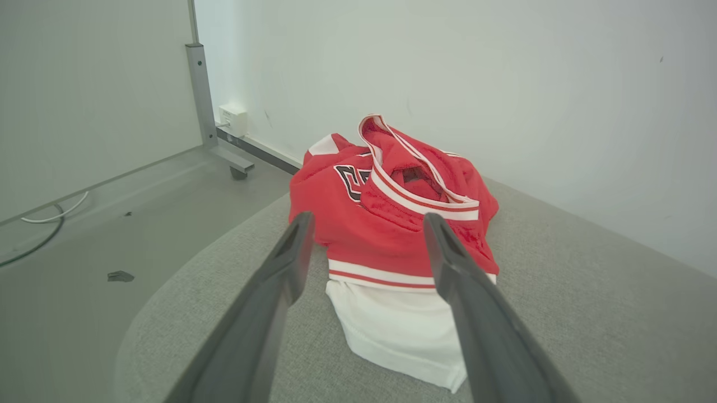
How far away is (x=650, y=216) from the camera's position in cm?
53.2

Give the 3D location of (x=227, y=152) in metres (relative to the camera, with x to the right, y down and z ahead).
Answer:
(-0.453, -0.208, 0.922)

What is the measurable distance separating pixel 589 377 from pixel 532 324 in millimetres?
55

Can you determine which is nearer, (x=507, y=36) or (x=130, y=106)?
(x=507, y=36)

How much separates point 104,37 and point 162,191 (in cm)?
42.2

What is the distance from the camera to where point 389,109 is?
2.277 ft

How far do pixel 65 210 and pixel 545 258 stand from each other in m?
1.078

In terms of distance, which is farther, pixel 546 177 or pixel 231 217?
pixel 231 217

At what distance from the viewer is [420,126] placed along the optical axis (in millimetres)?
676

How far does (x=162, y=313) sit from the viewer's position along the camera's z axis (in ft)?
0.746

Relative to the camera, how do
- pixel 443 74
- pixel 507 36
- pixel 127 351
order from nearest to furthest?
pixel 127 351 → pixel 507 36 → pixel 443 74

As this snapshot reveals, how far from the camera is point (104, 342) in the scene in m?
0.477

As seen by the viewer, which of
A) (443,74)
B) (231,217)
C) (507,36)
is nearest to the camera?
(507,36)

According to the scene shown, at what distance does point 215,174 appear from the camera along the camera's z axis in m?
0.950

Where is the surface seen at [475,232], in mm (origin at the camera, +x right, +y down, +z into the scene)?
(111, 18, 259)

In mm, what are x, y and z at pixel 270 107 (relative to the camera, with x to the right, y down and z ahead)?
(-292, -346, 878)

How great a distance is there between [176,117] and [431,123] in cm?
74.5

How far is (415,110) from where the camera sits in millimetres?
663

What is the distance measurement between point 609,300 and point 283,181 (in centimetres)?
88.8

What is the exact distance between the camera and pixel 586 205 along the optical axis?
0.581 metres

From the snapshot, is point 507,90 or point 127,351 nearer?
point 127,351

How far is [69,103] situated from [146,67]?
7.86 inches

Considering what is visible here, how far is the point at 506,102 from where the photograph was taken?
564mm
